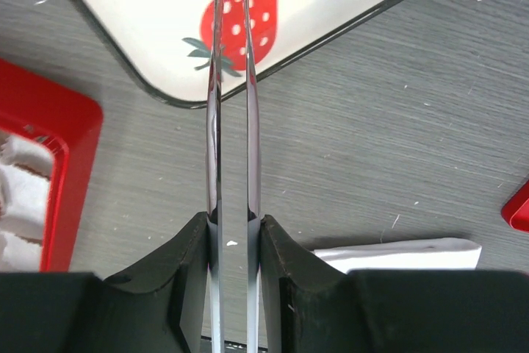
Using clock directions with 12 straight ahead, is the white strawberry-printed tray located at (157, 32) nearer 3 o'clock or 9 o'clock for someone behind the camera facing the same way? 9 o'clock
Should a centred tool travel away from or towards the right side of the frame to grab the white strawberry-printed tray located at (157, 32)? away from
